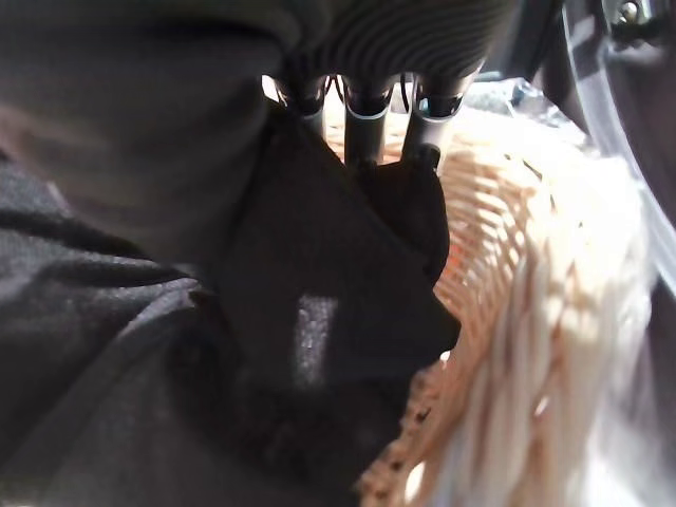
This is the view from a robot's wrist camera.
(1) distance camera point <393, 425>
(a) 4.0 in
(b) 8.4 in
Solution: a
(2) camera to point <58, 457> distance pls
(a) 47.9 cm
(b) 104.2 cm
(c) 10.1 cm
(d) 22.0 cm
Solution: c
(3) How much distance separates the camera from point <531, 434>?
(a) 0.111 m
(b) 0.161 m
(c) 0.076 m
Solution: a
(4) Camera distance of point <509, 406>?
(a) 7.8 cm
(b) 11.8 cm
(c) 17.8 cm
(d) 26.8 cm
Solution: b
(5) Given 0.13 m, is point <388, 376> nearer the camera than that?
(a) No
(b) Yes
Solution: b
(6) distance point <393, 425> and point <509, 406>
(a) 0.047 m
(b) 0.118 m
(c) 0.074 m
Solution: a
